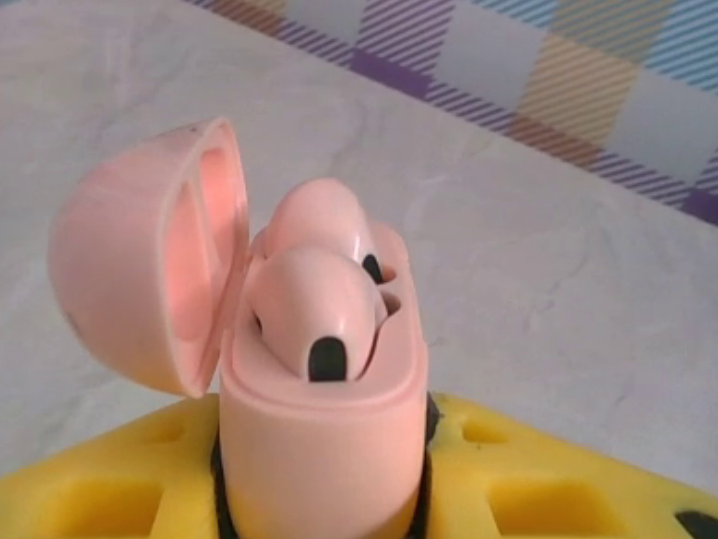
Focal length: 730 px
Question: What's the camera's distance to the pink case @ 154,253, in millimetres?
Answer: The distance from the camera to the pink case @ 154,253 is 67 mm.

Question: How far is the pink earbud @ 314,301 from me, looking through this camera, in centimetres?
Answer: The pink earbud @ 314,301 sits 7 cm from the camera.

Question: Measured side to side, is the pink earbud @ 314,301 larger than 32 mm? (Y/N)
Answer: N.

